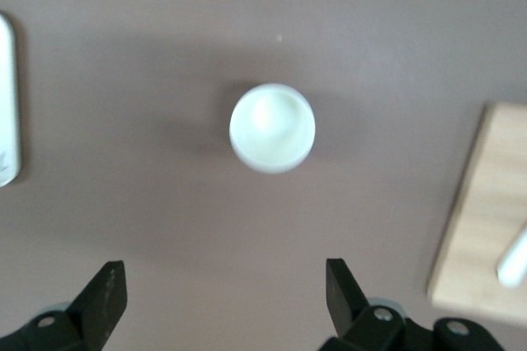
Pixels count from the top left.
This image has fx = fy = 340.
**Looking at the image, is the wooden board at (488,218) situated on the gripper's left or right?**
right

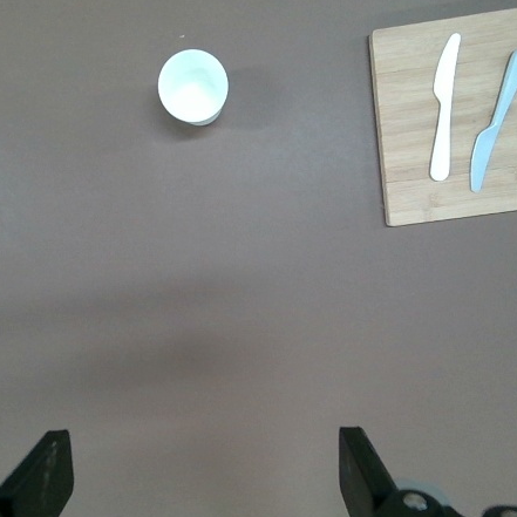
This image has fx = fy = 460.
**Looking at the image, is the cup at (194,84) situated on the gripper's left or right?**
left

